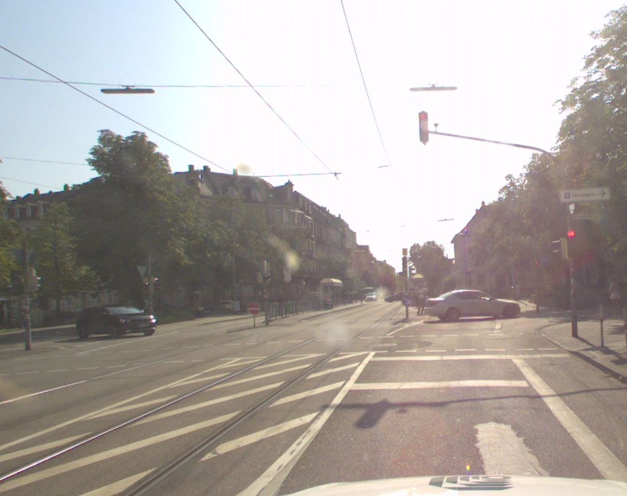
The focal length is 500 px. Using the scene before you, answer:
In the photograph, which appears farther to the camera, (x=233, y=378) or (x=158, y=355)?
(x=158, y=355)

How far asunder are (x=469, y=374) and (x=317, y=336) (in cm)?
1145

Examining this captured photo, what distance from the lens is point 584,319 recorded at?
1932 centimetres

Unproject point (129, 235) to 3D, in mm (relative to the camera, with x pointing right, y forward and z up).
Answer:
(-11375, 38692, 629)

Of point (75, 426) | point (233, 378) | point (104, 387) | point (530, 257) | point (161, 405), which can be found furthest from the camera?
point (530, 257)

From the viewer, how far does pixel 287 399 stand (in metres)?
7.50

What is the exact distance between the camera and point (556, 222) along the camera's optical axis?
97.0 feet

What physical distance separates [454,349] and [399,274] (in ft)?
49.4

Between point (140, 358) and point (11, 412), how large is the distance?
25.4 feet

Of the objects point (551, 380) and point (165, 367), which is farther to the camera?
point (165, 367)

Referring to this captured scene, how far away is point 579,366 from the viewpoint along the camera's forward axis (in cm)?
832

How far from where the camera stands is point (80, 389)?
10.7m

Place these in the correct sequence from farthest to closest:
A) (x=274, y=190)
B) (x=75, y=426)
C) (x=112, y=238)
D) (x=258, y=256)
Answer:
(x=274, y=190) → (x=258, y=256) → (x=112, y=238) → (x=75, y=426)

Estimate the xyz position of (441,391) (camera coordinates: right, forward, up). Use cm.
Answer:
(192, 723, -213)

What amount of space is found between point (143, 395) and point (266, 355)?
4.98 metres

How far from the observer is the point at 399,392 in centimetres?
746

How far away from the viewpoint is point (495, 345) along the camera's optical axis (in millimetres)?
12273

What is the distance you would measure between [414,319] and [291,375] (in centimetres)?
1689

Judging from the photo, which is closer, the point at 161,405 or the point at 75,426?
the point at 75,426

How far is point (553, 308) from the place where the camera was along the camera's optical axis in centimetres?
2900

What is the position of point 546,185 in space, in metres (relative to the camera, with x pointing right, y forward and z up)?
(14.92, 29.91, 4.13)

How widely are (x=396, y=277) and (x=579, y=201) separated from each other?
14410mm

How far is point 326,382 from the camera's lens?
28.7ft
